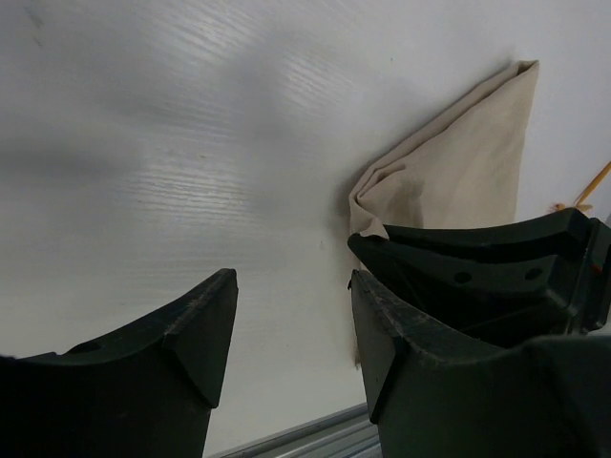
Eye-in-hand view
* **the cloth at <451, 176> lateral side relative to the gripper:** Right.
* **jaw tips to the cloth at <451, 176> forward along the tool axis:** 15.5 centimeters.
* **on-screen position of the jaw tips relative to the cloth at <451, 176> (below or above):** Below.
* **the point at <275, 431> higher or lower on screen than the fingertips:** Lower.
